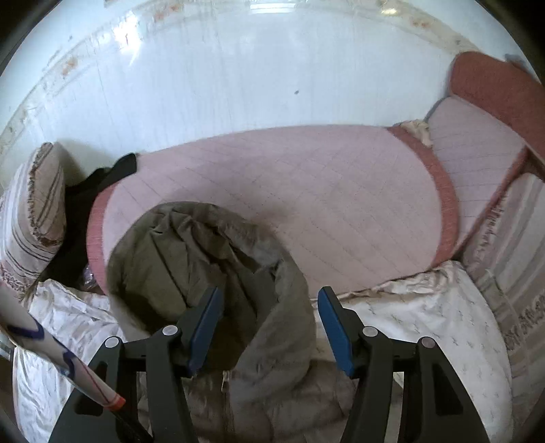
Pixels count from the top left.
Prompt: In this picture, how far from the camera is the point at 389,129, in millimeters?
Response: 416 millimeters.

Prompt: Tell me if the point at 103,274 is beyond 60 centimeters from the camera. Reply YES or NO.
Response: NO.

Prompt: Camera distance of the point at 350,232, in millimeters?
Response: 302 millimeters.

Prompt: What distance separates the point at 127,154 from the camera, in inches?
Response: 16.1 inches.

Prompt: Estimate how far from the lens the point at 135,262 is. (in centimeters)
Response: 20.8 centimeters.

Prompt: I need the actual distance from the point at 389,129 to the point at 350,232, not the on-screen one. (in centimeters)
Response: 33.7 centimeters.

